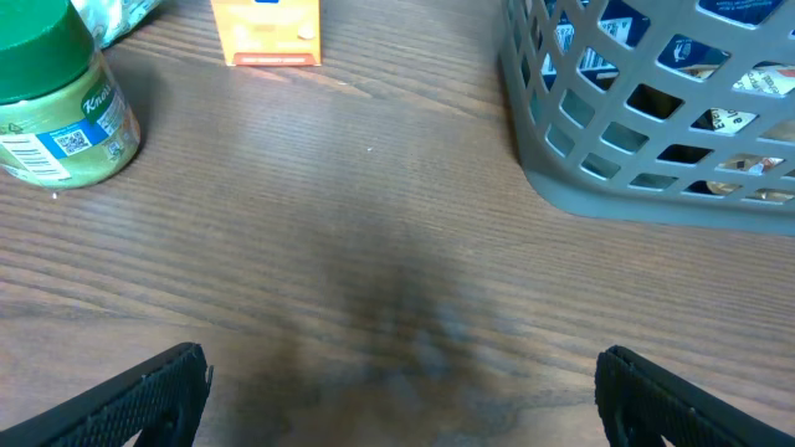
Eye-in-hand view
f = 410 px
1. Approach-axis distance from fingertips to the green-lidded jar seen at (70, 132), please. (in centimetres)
12.0 centimetres
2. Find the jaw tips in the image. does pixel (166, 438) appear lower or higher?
lower
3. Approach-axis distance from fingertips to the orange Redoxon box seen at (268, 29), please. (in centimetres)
23.0 centimetres
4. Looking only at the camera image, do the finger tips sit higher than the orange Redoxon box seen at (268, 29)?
no
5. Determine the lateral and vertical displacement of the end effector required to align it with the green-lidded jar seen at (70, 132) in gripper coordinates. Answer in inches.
6.2 inches left, 1.1 inches up
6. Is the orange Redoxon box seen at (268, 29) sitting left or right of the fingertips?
left
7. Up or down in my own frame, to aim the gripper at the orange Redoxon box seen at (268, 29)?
up
